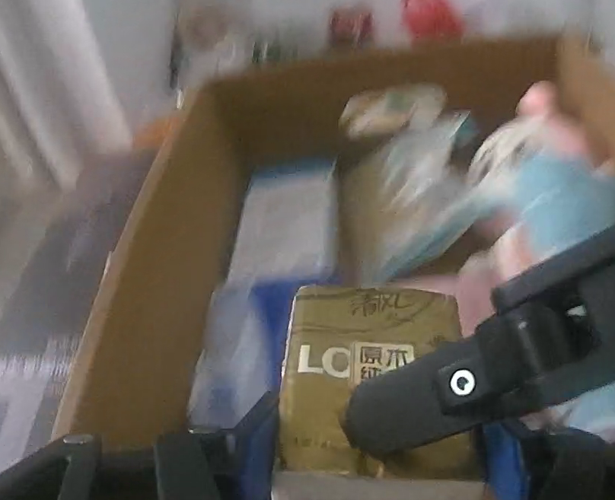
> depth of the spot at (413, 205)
about 413 millimeters
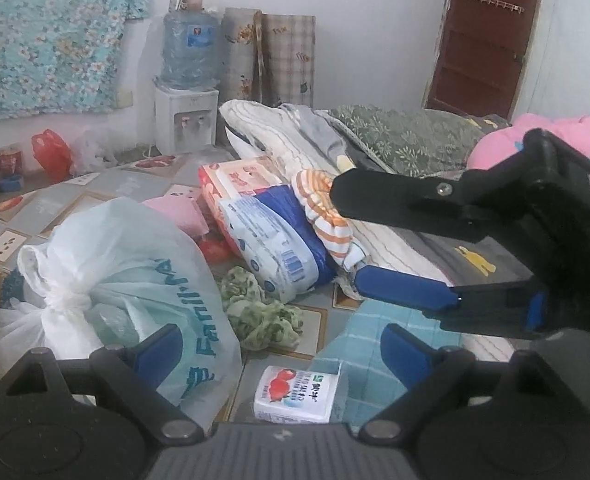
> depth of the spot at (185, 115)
about 1522 millimeters
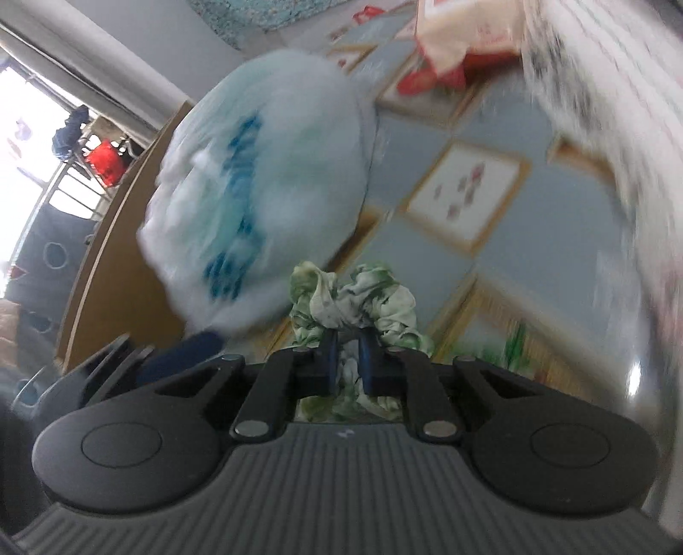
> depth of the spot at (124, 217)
about 274 millimeters
